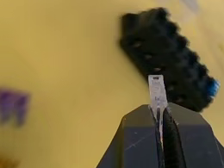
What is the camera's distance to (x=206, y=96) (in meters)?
0.280

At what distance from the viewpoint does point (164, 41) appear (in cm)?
26.3

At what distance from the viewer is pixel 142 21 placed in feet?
0.873

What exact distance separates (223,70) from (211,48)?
0.098ft

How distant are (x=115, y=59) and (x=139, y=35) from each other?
0.085ft

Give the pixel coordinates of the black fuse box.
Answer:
(169, 58)

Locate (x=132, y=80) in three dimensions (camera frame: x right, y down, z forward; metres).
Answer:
(0.016, -0.003, 0.263)

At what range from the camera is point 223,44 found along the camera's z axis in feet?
1.391

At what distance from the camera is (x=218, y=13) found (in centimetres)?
45.2

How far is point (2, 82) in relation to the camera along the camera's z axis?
0.576ft

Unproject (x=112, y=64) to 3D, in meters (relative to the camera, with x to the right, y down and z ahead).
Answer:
(0.001, -0.015, 0.252)

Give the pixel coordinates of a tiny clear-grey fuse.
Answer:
(156, 92)

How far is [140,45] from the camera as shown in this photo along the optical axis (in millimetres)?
264

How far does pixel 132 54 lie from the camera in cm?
26.7
